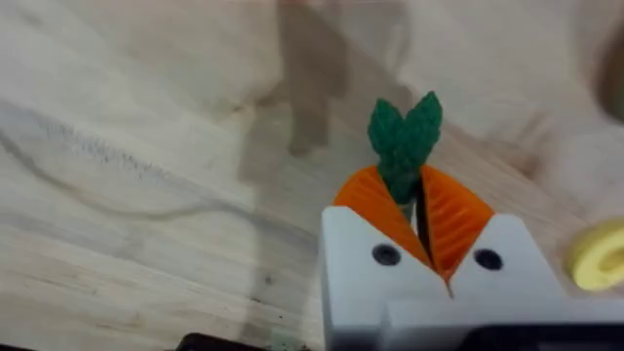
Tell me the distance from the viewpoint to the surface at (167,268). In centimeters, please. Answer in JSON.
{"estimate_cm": 27.8}
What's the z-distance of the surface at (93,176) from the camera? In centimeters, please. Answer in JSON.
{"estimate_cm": 23.7}
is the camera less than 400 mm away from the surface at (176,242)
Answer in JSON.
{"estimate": true}
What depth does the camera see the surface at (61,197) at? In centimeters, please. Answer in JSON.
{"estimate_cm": 23.9}
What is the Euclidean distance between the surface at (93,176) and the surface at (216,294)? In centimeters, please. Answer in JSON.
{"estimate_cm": 13.4}
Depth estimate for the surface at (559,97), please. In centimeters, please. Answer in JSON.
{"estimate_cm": 27.2}
